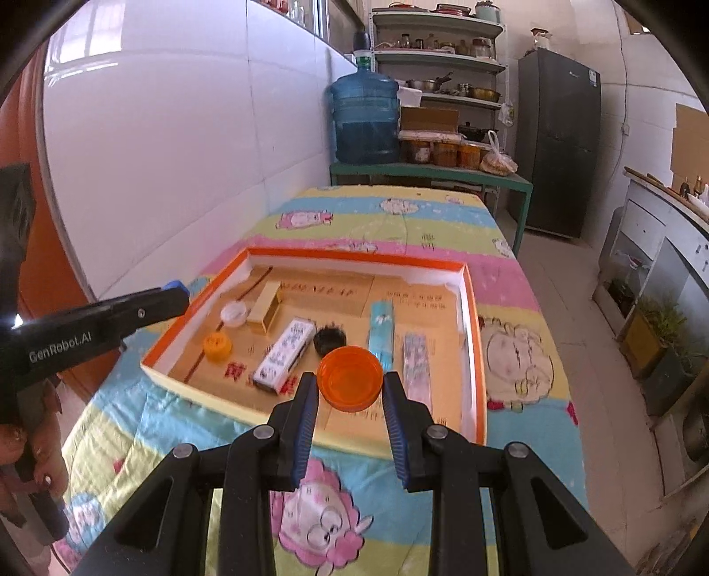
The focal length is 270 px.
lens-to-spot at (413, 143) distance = 0.909 meters.
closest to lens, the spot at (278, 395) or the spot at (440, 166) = The spot at (278, 395).
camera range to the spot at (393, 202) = 0.586 meters.
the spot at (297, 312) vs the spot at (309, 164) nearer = The spot at (297, 312).
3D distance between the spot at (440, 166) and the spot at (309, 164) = 0.509 meters.
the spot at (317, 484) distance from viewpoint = 0.158 meters.
